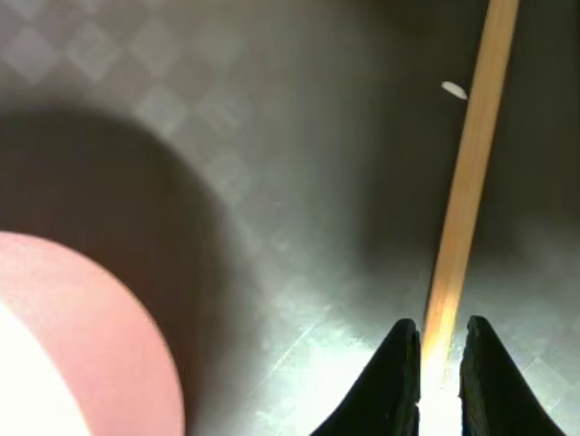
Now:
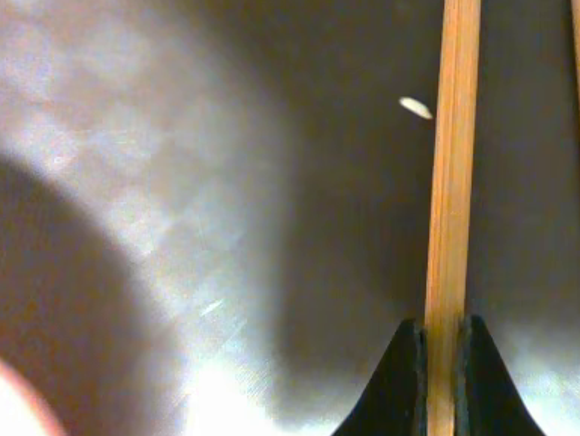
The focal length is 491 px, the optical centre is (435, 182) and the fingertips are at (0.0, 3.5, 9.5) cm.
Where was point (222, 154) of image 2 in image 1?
[297, 126]
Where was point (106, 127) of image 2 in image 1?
[210, 100]
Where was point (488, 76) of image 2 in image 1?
[517, 67]
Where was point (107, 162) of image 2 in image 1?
[208, 127]
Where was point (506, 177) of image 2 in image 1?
[526, 150]
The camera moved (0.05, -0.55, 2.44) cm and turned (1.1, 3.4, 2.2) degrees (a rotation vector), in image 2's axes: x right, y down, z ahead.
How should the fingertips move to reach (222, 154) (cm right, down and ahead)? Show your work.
In image 1: (297, 126)
Lens distortion: small
Without the rotation = (297, 126) rotated by (-1.1, -3.4, -2.2) degrees = (263, 141)
Shift in x = 263 - 222 = 41 px
Pixels from centre = 263 - 435 = -172 px
Depth = (focal length * move right - pixels from centre * move ahead) / shift = (491 * 0.05 - (-172) * 2.44) / 41 = (24.55 - (-419.68)) / 41 = 444.23 / 41 = 10.8 cm
Right of the camera = (x - centre x) * depth / focal length = (222 - 435) * 10.8 / 491 = -4.7 cm
Down from the camera = (y - centre y) * depth / focal length = (154 - 182) * 10.8 / 491 = -0.6 cm
From the fingertips = (right, down, depth) - fingertips = (-4.7, -0.6, 10.8) - (0.0, 3.5, 9.5) = (-4.7, -4.1, 1.3) cm
Between the fingers? no
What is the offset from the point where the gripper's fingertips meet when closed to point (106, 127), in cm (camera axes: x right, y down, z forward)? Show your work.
In image 1: (210, 100)
Lens distortion: small
Without the rotation = (210, 100) rotated by (-1.1, -3.4, -2.2) degrees = (172, 117)
Shift in x = 172 - 106 = 66 px
Pixels from centre = 172 - 435 = -263 px
Depth = (focal length * move right - pixels from centre * move ahead) / shift = (491 * 0.05 - (-263) * 2.44) / 66 = (24.55 - (-641.72)) / 66 = 666.27 / 66 = 10.1 cm
Right of the camera = (x - centre x) * depth / focal length = (106 - 435) * 10.1 / 491 = -6.8 cm
Down from the camera = (y - centre y) * depth / focal length = (127 - 182) * 10.1 / 491 = -1.1 cm
From the fingertips = (right, down, depth) - fingertips = (-6.8, -1.1, 10.1) - (0.0, 3.5, 9.5) = (-6.8, -4.6, 0.6) cm
Between the fingers? no
